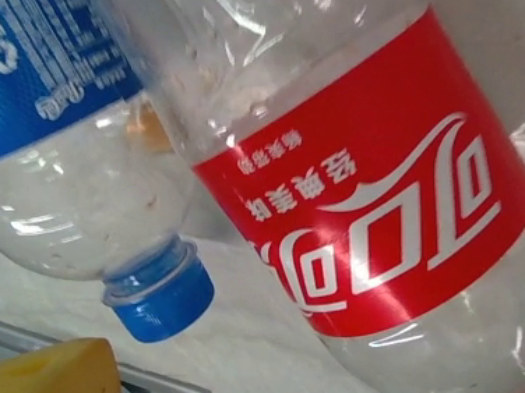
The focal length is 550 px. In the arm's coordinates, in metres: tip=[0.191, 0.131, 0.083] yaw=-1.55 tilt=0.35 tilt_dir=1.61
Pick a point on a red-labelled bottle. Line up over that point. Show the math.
Red-labelled bottle: at (363, 193)
Where the gripper would land: (374, 314)
Error right in the image ≈ -0.004 m
Error up in the image ≈ 0.024 m
Image right, in the arm's axes = (cos(yaw), sin(yaw)) = (cos(-1.55), sin(-1.55)) = (0.021, -1.000)
Image up, in the arm's axes = (-sin(yaw), cos(yaw)) = (1.000, 0.021)
Move = error right × image right + error up × image up = -0.004 × (0.021, -1.000) + 0.024 × (1.000, 0.021) = (0.024, 0.005) m
New position = tip + move = (0.191, 0.131) + (0.024, 0.005) = (0.215, 0.136) m
Distance to move = √(0.024² + 0.005²) = 0.025 m
Already lined up (within 0.02 m)? 0.025 ≥ 0.02, so no
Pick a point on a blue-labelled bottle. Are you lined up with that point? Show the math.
Blue-labelled bottle: at (2, 59)
Where the gripper would land: (374, 314)
Error right in the image ≈ -0.093 m
Error up in the image ≈ 0.039 m
Image right, in the arm's axes = (cos(yaw), sin(yaw)) = (cos(-1.55), sin(-1.55)) = (0.021, -1.000)
Image up, in the arm's axes = (-sin(yaw), cos(yaw)) = (1.000, 0.021)
Move = error right × image right + error up × image up = -0.093 × (0.021, -1.000) + 0.039 × (1.000, 0.021) = (0.037, 0.094) m
New position = tip + move = (0.191, 0.131) + (0.037, 0.094) = (0.228, 0.225) m
Distance to move = √(0.037² + 0.094²) = 0.101 m
Lined up (within 0.02 m)? 0.101 ≥ 0.02, so no
